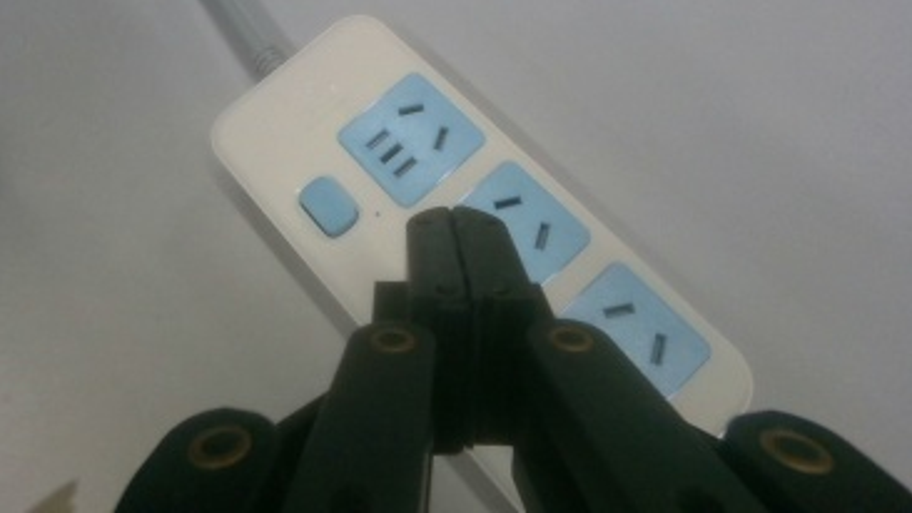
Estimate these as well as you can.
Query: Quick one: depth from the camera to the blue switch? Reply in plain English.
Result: Roughly 16.1cm.
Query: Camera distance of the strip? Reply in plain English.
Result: The camera is 17.3cm from the strip.
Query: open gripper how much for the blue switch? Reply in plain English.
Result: Around 1.9cm, I'd say.
